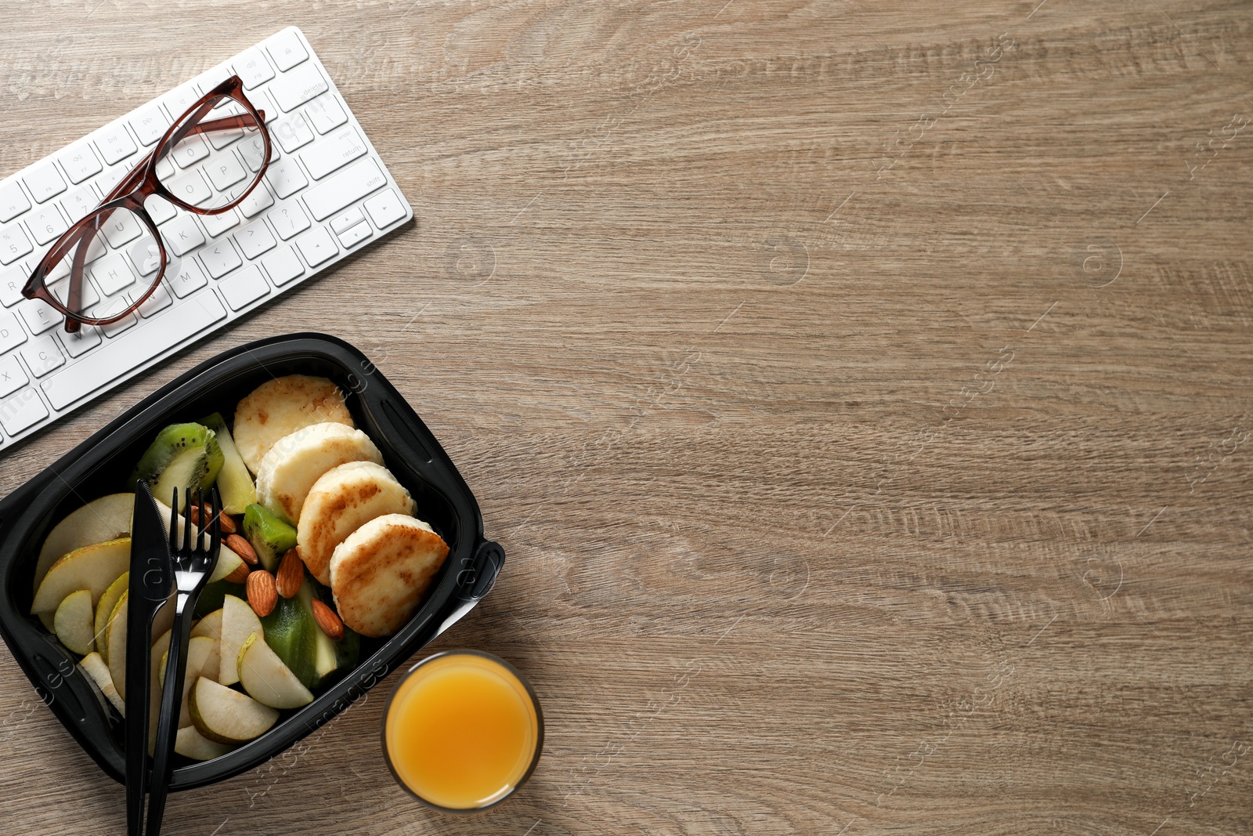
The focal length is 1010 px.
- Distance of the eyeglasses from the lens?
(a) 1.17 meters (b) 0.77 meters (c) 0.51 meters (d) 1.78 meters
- (c) 0.51 meters
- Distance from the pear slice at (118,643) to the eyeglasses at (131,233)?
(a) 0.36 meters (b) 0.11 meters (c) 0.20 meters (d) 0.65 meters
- (c) 0.20 meters
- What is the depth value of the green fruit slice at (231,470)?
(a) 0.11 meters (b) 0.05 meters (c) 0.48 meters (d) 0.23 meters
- (c) 0.48 meters
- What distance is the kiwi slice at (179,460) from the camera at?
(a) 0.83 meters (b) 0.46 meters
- (b) 0.46 meters
